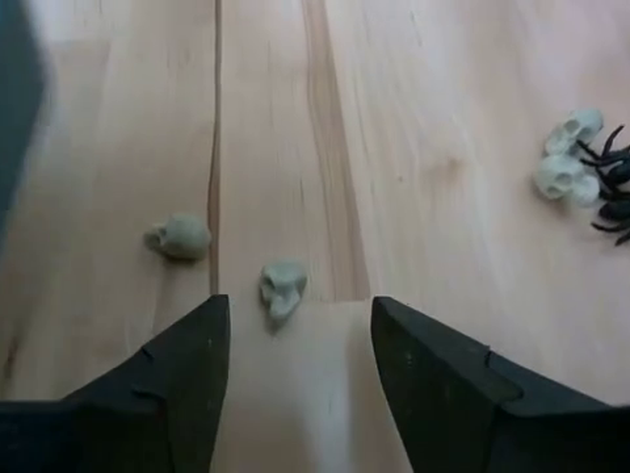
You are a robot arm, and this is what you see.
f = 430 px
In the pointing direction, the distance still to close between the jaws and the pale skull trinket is 1.0cm.
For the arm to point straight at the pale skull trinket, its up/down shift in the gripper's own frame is 0.2cm up.
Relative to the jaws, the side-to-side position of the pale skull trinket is 0.4cm to the left.
